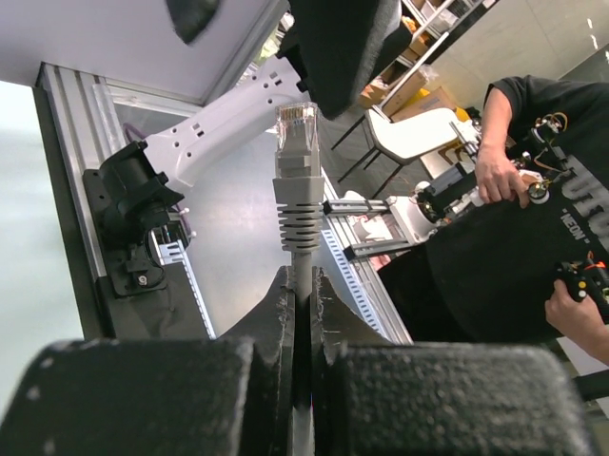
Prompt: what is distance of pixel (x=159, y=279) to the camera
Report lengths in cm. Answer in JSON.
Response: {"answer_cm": 50.6}

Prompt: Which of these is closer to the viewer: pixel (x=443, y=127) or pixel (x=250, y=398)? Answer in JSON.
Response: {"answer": "pixel (x=250, y=398)"}

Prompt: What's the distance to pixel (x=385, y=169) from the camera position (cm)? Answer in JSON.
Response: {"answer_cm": 327.9}

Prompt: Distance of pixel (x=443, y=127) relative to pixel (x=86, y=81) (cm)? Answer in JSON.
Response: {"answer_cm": 208.6}

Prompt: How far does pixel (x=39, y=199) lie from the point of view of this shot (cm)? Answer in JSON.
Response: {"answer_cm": 47.6}

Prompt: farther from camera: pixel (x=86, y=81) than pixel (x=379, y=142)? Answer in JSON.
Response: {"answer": false}

